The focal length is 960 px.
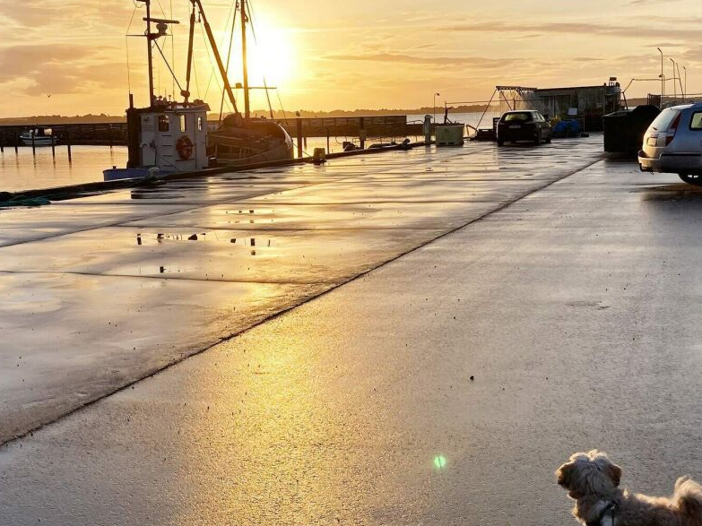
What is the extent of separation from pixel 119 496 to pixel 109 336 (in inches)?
147

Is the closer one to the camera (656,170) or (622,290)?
(622,290)

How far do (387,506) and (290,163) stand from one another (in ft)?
119

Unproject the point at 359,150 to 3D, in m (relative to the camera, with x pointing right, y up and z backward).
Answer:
(0.41, 5.76, -49.21)

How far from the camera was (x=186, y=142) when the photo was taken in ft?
123

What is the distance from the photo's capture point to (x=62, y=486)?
4.92 metres

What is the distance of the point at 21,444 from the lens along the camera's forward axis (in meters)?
5.60

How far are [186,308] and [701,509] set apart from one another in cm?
668

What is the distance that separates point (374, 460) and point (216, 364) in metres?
2.47

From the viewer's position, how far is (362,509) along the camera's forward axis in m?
4.51

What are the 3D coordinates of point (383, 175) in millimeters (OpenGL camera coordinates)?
(1038, 2823, -30977)

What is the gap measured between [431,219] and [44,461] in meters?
12.4

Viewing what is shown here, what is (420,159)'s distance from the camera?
40.8 m

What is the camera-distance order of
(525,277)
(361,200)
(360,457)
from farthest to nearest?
(361,200)
(525,277)
(360,457)

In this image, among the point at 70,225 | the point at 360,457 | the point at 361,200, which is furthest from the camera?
the point at 361,200

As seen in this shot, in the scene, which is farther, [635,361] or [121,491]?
[635,361]

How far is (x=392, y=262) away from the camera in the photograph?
40.5 feet

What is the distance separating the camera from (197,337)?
8232 millimetres

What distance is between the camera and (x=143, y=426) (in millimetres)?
5874

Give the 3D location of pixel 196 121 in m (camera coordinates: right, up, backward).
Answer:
(-6.10, 5.60, -38.17)

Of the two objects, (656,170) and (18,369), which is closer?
(18,369)

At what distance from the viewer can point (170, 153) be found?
37.1 meters

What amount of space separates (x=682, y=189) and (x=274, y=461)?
17621mm
